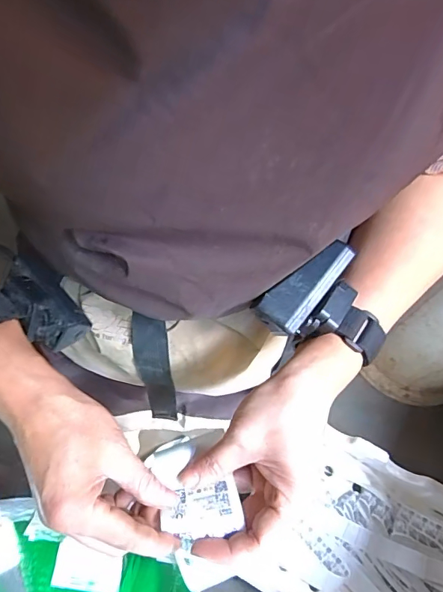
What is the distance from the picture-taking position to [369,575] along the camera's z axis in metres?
1.08

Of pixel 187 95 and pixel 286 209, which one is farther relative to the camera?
pixel 286 209

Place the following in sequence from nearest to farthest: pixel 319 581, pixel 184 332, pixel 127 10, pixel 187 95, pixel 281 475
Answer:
pixel 127 10 < pixel 187 95 < pixel 281 475 < pixel 184 332 < pixel 319 581

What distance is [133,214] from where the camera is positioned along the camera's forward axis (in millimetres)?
239

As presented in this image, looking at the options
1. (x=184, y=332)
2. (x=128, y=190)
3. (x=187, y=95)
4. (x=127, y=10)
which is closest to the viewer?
(x=127, y=10)

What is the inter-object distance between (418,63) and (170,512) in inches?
10.57

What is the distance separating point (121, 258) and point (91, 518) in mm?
153

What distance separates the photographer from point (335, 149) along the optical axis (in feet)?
0.70

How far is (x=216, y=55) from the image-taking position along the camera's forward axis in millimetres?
186

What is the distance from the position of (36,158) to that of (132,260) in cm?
7.9

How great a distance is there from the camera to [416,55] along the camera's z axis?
194 millimetres

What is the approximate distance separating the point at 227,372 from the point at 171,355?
0.202ft

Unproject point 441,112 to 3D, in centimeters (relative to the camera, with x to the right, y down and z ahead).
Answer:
(10.1, -8.4, 22.3)

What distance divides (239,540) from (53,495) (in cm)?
11.4

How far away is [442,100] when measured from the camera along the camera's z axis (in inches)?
8.56

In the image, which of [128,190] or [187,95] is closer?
[187,95]

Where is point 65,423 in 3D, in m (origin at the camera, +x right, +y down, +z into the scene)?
(-0.090, 0.073, 0.238)

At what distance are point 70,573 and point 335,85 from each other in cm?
39.9

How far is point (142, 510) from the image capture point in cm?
27.7

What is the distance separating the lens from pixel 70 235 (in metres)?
0.28

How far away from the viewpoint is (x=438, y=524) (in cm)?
110.9

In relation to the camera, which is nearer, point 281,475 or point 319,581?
point 281,475

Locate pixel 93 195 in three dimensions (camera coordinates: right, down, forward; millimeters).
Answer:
(-68, -52, 232)
